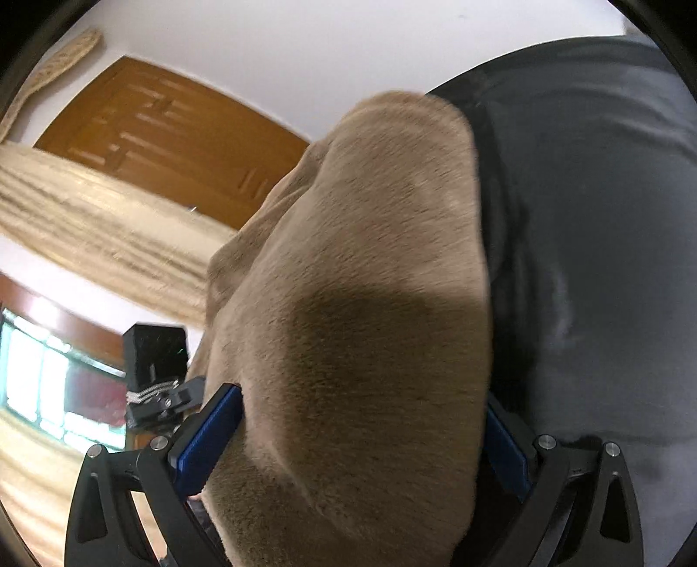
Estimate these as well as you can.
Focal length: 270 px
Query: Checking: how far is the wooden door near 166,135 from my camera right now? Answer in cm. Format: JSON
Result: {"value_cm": 84.5}
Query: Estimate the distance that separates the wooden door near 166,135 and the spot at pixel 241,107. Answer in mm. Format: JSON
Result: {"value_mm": 455}
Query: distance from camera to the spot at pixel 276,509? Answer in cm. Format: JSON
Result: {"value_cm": 7.5}
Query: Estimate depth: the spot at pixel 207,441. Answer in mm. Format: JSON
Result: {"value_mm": 75}
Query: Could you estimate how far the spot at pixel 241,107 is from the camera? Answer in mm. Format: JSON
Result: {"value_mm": 1086}
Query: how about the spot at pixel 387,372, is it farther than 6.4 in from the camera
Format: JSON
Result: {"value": false}
